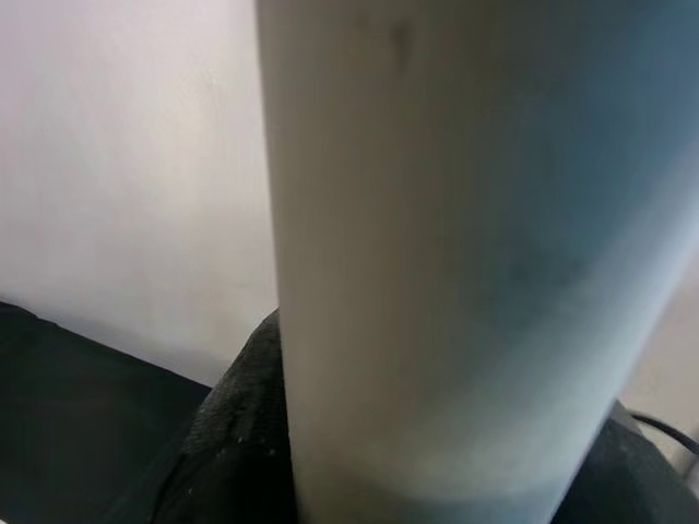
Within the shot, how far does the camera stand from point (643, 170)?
1.78 inches

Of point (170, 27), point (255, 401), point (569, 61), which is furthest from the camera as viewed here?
point (170, 27)

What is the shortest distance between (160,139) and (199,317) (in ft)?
0.568

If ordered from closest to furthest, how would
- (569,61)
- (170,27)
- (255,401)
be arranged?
1. (569,61)
2. (255,401)
3. (170,27)

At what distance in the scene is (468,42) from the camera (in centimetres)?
3.9

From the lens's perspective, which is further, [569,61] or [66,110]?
[66,110]

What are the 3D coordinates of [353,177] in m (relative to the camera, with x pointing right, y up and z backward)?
(0.000, 0.009, -0.047)

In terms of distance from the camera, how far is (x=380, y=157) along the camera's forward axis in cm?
4.4

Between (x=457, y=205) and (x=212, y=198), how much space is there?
1.190 feet

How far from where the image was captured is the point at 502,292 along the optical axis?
4.6cm

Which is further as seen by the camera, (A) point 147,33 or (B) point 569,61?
(A) point 147,33

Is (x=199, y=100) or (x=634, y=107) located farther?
(x=199, y=100)

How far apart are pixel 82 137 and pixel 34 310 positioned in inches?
8.35

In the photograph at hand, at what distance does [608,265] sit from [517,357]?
0.015m

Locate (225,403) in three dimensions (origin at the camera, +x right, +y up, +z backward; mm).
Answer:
(-19, -22, -68)

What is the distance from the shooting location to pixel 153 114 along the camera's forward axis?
1.158ft

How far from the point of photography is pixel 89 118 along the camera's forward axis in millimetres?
362

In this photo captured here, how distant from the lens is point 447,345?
4.8 centimetres

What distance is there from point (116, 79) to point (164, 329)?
23.7 cm

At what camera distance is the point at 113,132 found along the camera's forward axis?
0.365 meters

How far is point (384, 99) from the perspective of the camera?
0.043 metres

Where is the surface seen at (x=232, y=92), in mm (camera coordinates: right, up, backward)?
(-92, 129, -336)

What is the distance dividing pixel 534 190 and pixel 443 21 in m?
0.018
